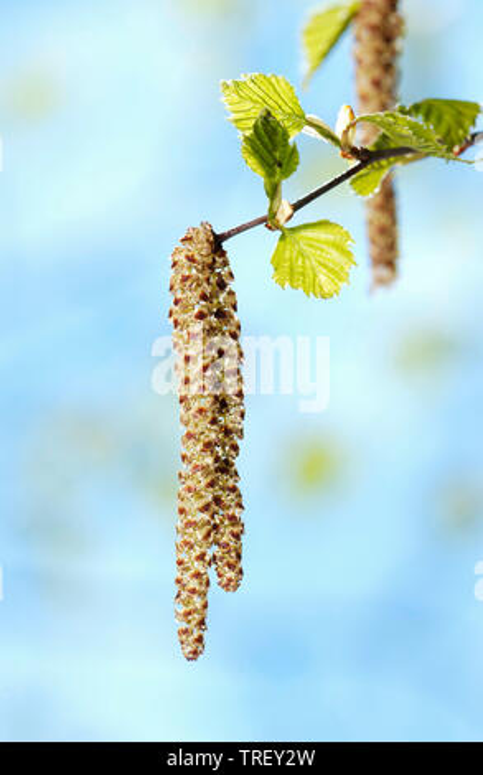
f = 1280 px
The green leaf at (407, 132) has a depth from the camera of 18.8 centimetres.
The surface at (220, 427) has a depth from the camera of 18.4 centimetres.
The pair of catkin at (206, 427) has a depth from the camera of 18.3 centimetres.
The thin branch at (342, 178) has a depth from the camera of 18.5 centimetres.
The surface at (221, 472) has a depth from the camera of 18.5 centimetres.
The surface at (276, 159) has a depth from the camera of 18.8 centimetres.
